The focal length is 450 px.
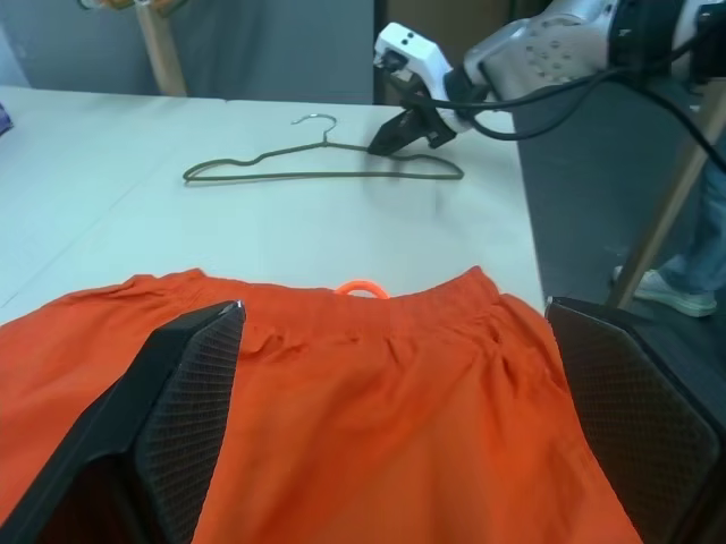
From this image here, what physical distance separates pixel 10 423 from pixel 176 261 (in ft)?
0.52

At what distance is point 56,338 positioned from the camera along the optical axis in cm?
27.1

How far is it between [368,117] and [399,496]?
468 mm

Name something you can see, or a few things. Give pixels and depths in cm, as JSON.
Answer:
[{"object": "gathered waistband", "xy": [374, 312], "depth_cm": 27.3}]

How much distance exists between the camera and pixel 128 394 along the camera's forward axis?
2.53 inches

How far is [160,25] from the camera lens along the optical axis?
0.58 metres

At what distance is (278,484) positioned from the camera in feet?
0.65

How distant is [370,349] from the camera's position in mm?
252

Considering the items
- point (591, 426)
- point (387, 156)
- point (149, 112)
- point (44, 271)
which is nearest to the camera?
point (591, 426)

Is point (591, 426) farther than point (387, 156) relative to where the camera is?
No

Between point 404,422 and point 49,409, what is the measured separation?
0.605 ft

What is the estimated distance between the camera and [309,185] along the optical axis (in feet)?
1.44

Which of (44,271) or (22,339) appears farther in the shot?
(44,271)

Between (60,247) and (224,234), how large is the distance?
0.455 ft

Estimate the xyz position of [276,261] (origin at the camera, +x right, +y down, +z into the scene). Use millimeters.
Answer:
(-68, -9, 352)

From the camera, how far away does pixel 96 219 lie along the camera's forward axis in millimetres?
407

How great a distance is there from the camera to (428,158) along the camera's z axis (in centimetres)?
46.8

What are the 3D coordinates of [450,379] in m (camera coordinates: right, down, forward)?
(0.047, 0.057, 0.239)
